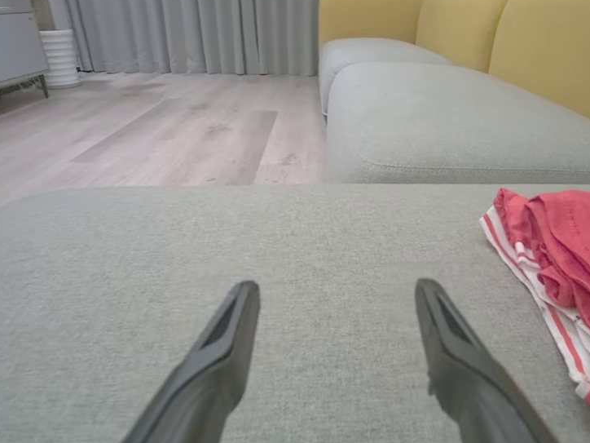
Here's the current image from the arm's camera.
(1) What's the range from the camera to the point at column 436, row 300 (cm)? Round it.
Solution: The camera sees the point at column 436, row 300 at a depth of 9 cm.
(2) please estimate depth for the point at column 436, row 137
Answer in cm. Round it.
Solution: The point at column 436, row 137 lies at roughly 63 cm from the camera.
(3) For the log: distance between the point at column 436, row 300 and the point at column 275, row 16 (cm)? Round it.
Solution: The direct distance between the point at column 436, row 300 and the point at column 275, row 16 works out to 372 cm.
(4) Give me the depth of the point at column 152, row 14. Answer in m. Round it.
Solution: The depth of the point at column 152, row 14 is 3.45 m.
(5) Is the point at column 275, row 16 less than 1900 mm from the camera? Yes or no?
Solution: no
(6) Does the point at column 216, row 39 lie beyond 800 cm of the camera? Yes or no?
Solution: no
